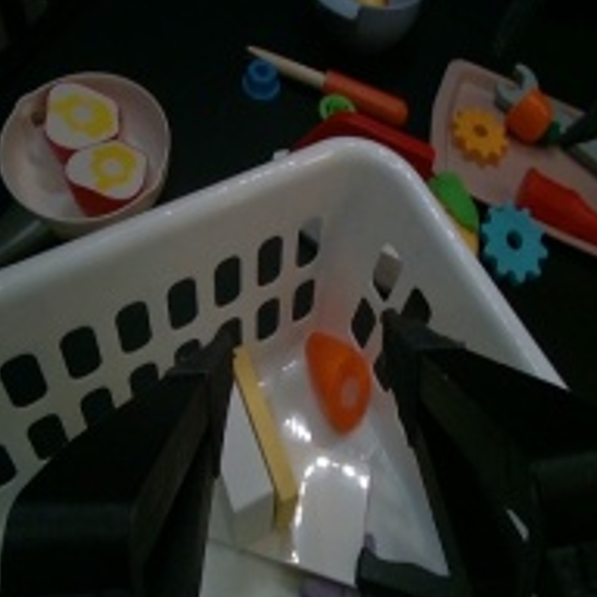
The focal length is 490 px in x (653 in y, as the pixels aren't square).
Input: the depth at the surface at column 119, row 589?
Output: ~7.1cm
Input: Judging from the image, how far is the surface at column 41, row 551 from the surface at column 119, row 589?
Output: ~1.2cm
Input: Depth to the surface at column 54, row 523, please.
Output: ~7.1cm
